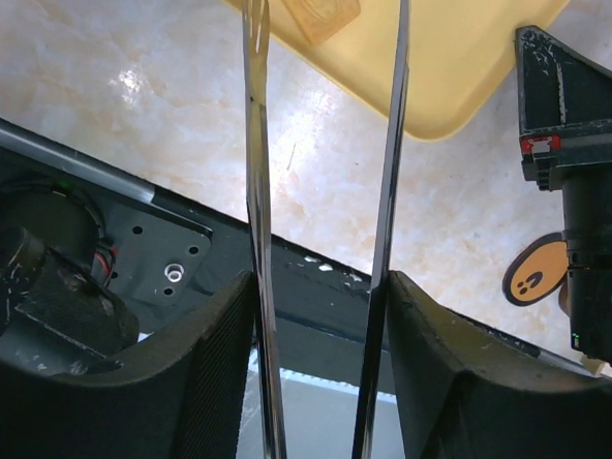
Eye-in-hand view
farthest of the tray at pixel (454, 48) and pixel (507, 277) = pixel (507, 277)
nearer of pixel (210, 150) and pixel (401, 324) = pixel (401, 324)
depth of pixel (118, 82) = 254 millimeters
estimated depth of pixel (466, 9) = 275 millimeters
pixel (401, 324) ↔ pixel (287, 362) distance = 314 millimeters
